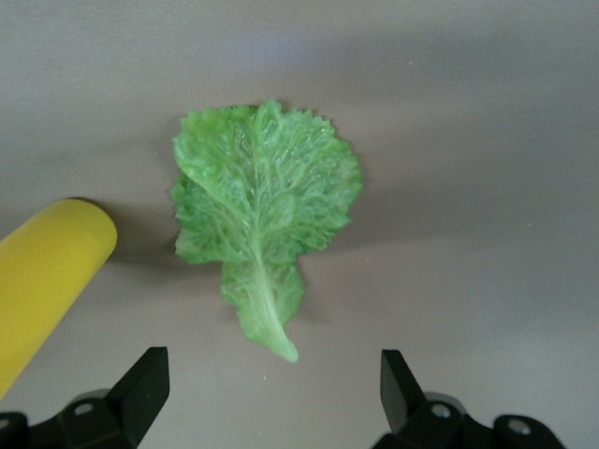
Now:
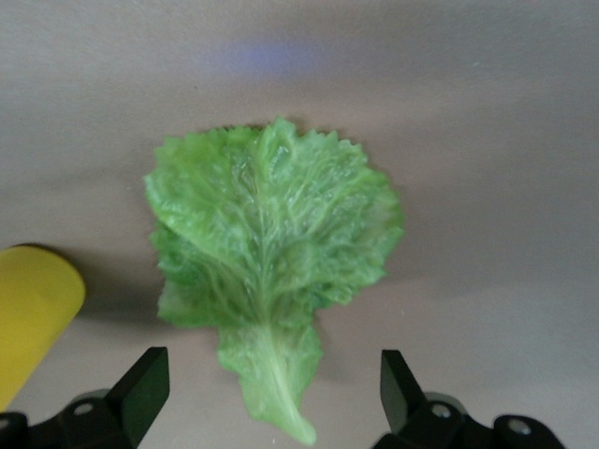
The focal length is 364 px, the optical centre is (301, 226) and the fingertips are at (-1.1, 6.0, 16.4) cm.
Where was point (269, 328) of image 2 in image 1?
[262, 263]
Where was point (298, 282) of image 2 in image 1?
[283, 223]
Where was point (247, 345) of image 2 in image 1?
[244, 279]
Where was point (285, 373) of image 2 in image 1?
[274, 302]
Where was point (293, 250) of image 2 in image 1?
[279, 198]
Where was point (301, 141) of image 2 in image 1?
[285, 116]
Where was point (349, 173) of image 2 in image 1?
[321, 142]
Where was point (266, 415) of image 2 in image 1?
[259, 336]
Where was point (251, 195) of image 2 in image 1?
[248, 159]
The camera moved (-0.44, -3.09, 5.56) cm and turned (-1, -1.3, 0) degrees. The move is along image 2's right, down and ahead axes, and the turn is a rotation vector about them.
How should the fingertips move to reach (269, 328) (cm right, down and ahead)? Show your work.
In image 1: (262, 263)
Lens distortion: small
Without the rotation = (262, 263) rotated by (1, 1.3, 0) degrees = (270, 257)
Disparity in y = 257 − 328 = -71 px
Pixels from centre = 257 − 226 = 31 px
Depth = (focal length × move down − pixels from centre × move ahead) / disparity = (364 × (-3.09) − 31 × 5.56) / (-71) = (-1124.76 − 172.36) / (-71) = -1297.12 / (-71) = 18.3 cm
Right of the camera = (x − centre x) × depth / focal length = (269 − 301) × 18.3 / 364 = -1.6 cm
Down from the camera = (y − centre y) × depth / focal length = (328 − 226) × 18.3 / 364 = 5.1 cm
From the fingertips = (right, down, depth) − fingertips = (-1.6, 5.1, 18.3) − (-1.1, 6.0, 16.4) = (-0.5, -0.9, 1.9) cm
Is that point where the fingertips would close? no
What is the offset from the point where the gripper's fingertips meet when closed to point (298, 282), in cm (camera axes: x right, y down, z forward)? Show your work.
In image 1: (283, 223)
Lens distortion: small
Without the rotation = (283, 223) rotated by (1, 1.3, 0) degrees = (291, 217)
Disparity in y = 217 − 282 = -65 px
Pixels from centre = 217 − 226 = -9 px
Depth = (focal length × move down − pixels from centre × move ahead) / disparity = (364 × (-3.09) − (-9) × 5.56) / (-65) = (-1124.76 − (-50.04)) / (-65) = -1074.72 / (-65) = 16.5 cm
Right of the camera = (x − centre x) × depth / focal length = (298 − 301) × 16.5 / 364 = -0.1 cm
Down from the camera = (y − centre y) × depth / focal length = (282 − 226) × 16.5 / 364 = 2.5 cm
From the fingertips = (right, down, depth) − fingertips = (-0.1, 2.5, 16.5) − (-1.1, 6.0, 16.4) = (1.0, -3.5, 0.1) cm
Is that point where the fingertips would close? no
